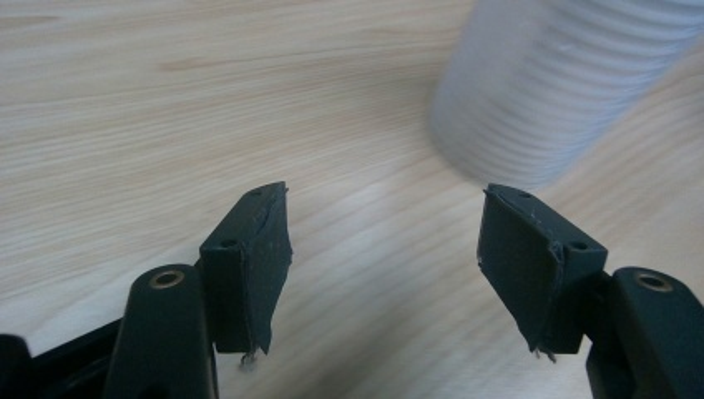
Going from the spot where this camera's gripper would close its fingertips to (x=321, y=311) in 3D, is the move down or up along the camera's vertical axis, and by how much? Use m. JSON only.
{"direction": "down", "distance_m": 0.028}

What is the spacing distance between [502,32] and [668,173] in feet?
0.463

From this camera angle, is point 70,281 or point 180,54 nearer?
point 70,281

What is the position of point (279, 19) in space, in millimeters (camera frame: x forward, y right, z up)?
(210, -42, 106)

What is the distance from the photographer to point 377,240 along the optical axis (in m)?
0.135

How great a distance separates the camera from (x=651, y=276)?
66 mm

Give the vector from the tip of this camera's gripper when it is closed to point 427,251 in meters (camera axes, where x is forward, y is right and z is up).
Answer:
(0.023, 0.019, -0.012)

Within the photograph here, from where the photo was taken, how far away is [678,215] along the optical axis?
17.2cm

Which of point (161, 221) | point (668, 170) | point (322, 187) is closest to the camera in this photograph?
point (161, 221)

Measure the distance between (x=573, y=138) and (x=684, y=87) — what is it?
194 millimetres

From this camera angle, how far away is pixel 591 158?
0.607 feet

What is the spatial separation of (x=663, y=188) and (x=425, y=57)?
14.3 centimetres

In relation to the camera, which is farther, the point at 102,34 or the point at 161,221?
the point at 102,34

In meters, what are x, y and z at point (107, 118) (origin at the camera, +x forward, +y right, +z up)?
(0.146, -0.100, 0.033)

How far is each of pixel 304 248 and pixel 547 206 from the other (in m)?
0.077

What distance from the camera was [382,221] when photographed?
14.0 cm

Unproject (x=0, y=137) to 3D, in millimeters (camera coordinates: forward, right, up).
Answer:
(133, -130, 23)

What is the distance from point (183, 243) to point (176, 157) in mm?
39

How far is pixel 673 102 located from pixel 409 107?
189 mm

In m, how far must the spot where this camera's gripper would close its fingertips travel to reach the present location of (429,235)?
0.034

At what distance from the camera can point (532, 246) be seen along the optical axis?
0.263 ft

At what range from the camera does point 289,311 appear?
0.114m

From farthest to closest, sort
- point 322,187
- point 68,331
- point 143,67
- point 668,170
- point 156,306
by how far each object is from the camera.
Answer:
point 668,170 > point 143,67 > point 322,187 > point 68,331 > point 156,306

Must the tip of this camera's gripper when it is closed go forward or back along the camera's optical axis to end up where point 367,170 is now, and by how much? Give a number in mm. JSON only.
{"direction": "forward", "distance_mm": 41}

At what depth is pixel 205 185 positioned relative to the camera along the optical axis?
13.6cm

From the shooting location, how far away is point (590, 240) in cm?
7.4

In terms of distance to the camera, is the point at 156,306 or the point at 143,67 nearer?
the point at 156,306
